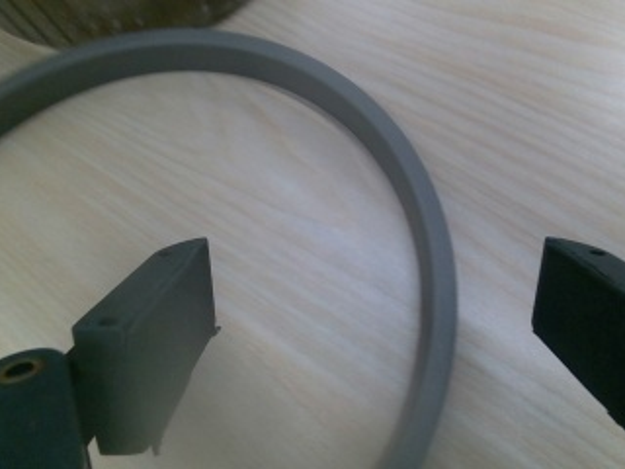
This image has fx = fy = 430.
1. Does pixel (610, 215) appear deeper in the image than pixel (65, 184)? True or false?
false
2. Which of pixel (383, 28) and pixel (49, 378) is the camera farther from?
pixel (383, 28)
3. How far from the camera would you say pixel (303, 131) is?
16.9 cm
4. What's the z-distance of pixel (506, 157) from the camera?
15.6 cm
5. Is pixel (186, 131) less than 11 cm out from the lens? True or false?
false
